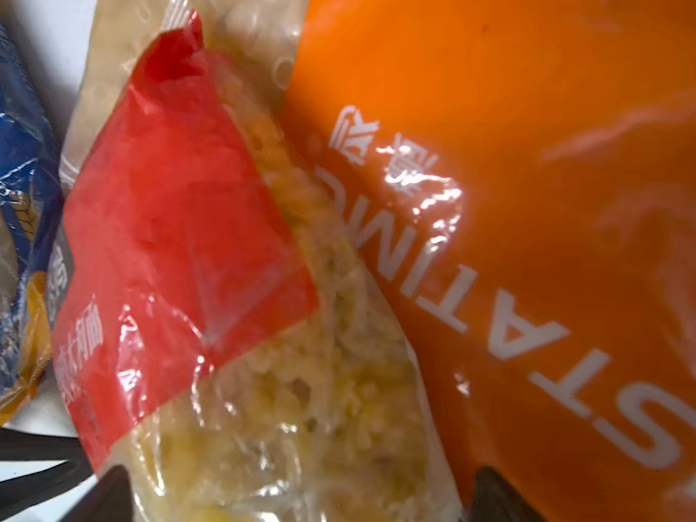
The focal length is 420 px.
The picture puts the spot at pixel [8, 216] at a depth of 194 millimetres.
The estimated depth of the spot at pixel [20, 503] from the camera is 187 millimetres.
In the real scene, the spot at pixel [483, 490] and the spot at pixel [450, 279] are separated by 42 millimetres, point to point.
The direct distance between the spot at pixel [511, 492] and the spot at pixel [94, 62] works out to 180 millimetres.
Looking through the camera, the spot at pixel [94, 62] is about 145 millimetres away.
Measured from the camera, the spot at pixel [511, 492] is 87 millimetres away.
